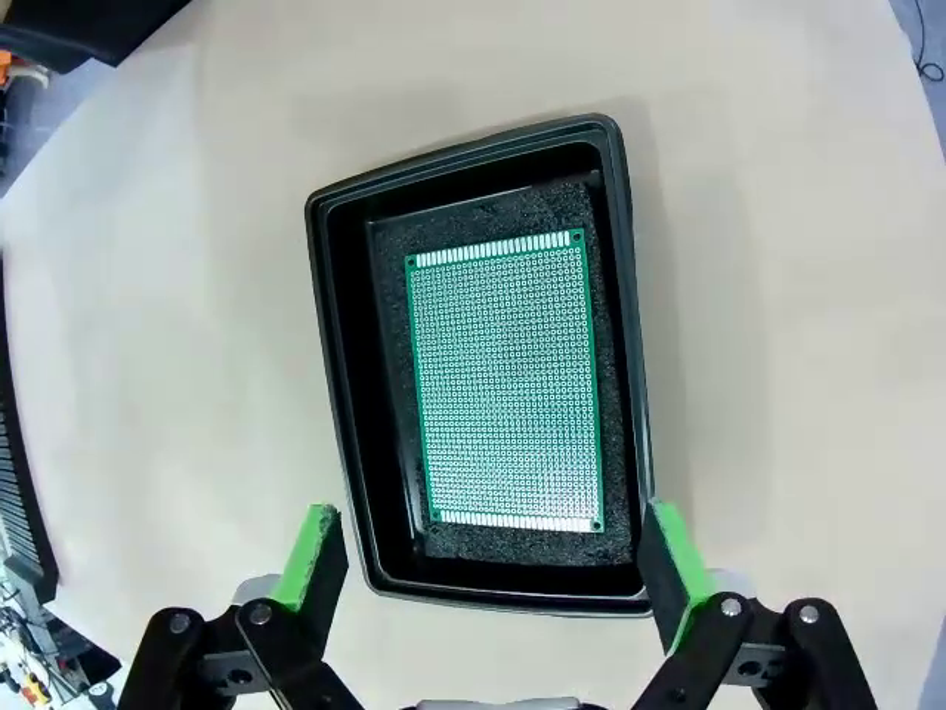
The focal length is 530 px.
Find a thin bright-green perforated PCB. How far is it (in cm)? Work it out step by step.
Location: (500, 309)
Edge pixels: (494, 242), (518, 526)
Apparent span = √((518 − 494)² + (526 − 242)²) = 285 px
Real span ≈ 12.5 cm
Depth = focal length × real span ÷ apparent span = 530 × 12.5 ÷ 285 = 23.2 cm
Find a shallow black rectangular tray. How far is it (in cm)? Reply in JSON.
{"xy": [569, 151], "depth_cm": 18.7}
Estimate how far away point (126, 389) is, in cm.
36.3
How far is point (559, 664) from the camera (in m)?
0.24
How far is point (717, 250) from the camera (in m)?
0.19
